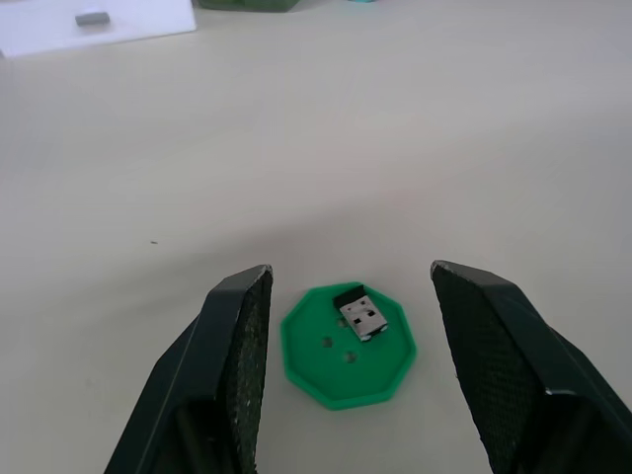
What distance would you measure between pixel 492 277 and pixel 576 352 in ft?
0.072

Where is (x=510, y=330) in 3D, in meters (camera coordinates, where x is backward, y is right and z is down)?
(-0.065, 0.032, 0.016)

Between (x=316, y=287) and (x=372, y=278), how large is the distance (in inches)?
0.98

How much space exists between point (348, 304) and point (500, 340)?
8.6 cm

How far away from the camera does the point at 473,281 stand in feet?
0.253

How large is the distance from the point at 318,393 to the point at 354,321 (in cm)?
3.0

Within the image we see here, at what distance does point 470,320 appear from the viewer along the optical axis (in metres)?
0.079

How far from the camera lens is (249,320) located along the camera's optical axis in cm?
7.4

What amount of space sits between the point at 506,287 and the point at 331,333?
0.082 m

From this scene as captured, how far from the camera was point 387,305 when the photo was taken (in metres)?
0.151

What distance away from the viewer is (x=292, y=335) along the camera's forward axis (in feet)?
0.478

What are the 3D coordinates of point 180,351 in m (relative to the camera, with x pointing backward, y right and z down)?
(-0.065, -0.023, 0.019)

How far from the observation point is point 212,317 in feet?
0.223

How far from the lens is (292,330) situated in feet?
0.483

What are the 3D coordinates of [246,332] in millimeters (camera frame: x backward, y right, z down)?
(-71, -13, 18)

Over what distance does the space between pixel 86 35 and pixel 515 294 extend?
18.40 inches

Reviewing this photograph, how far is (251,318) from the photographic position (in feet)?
0.248

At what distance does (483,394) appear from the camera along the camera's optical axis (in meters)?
0.074
